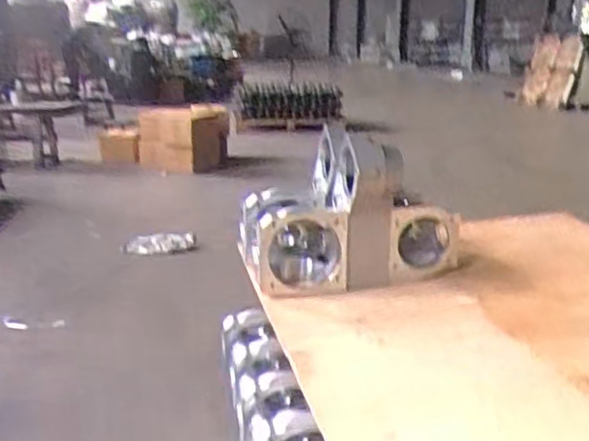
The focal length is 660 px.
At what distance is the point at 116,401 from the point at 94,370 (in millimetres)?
181

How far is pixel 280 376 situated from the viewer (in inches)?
56.24

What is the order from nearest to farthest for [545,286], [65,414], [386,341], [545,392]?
[545,392] → [386,341] → [545,286] → [65,414]

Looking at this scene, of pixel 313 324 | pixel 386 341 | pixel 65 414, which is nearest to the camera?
pixel 386 341

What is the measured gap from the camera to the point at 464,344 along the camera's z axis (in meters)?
1.147

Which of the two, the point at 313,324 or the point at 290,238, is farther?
the point at 290,238

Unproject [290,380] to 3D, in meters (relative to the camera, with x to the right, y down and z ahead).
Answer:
(-0.008, 0.344, 1.406)

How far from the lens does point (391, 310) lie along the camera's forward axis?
51.85 inches

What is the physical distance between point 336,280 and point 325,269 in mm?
41

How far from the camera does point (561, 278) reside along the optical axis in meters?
1.507

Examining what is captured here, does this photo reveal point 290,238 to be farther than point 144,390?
No

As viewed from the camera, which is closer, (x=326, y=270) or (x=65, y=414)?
(x=326, y=270)

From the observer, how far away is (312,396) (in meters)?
1.008

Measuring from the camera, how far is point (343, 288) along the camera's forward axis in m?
1.471

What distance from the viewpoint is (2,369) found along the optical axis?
6.924ft

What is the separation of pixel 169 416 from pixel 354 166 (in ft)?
3.170

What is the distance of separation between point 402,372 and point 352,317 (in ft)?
0.900

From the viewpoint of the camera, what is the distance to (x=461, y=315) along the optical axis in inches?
50.66

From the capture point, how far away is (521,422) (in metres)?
0.908

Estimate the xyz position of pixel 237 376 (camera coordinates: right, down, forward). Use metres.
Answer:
(-0.138, 0.377, 1.582)

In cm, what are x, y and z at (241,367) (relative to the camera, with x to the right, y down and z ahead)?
(-12.8, 35.8, 159.0)

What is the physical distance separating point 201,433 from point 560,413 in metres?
1.132

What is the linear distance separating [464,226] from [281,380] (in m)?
0.718
